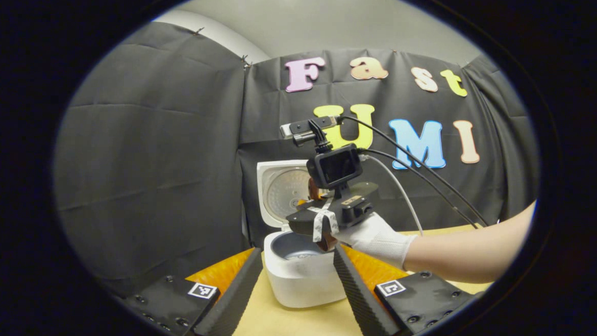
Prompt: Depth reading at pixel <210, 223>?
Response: 758 mm.

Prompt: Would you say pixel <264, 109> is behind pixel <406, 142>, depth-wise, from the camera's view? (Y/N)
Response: Y.

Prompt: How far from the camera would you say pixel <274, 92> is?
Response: 1009 mm.

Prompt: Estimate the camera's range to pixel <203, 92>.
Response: 754 mm.

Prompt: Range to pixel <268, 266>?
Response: 338 mm.

